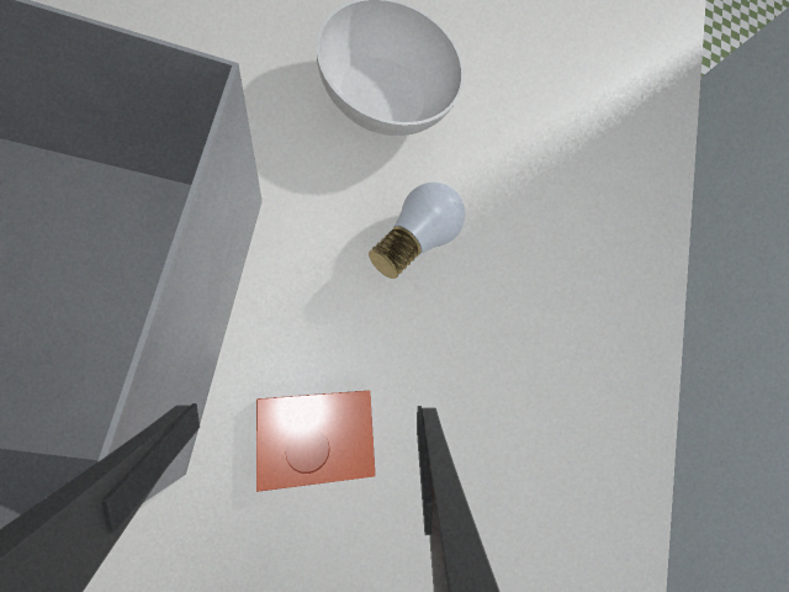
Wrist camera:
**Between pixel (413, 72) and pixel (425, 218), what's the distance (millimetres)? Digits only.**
149

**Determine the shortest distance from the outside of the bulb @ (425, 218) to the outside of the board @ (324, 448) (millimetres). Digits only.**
74

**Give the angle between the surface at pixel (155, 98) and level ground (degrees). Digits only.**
90

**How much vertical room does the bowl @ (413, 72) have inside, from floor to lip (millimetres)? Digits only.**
34

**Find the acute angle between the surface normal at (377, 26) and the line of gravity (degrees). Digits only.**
61

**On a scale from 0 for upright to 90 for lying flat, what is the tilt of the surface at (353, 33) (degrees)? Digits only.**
32

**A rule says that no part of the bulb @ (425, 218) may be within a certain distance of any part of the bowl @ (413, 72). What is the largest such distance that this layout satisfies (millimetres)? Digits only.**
39

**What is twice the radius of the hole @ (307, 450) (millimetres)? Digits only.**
26

